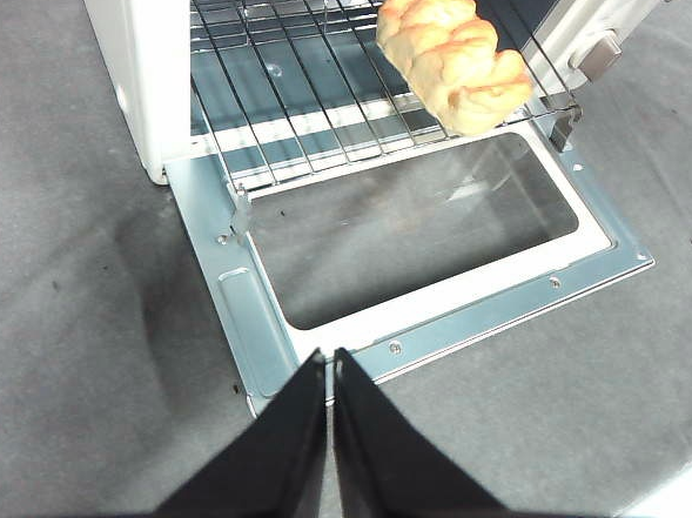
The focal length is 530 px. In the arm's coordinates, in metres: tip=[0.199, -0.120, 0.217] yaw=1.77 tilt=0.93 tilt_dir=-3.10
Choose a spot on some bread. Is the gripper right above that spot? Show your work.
Bread: pixel (432, 35)
Spot straight below the gripper: (259, 483)
Offset right in the image ≈ 0.076 m
Offset up in the image ≈ 0.223 m
Image right, in the arm's axes = (cos(yaw), sin(yaw)) = (cos(1.77), sin(1.77)) = (-0.198, 0.980)
Image up, in the arm's axes = (-sin(yaw), cos(yaw)) = (-0.980, -0.198)
Move = offset right * image right + offset up * image up = 0.076 * (-0.198, 0.980) + 0.223 * (-0.980, -0.198) = (-0.234, 0.030) m
Target = tip + move = (0.199, -0.120) + (-0.234, 0.030) = (-0.035, -0.090) m
Length of the move = sqrt((-0.234)^2 + 0.030^2) = 0.236 m
Lined up (within 0.02 m)? 0.236 >= 0.02, so no
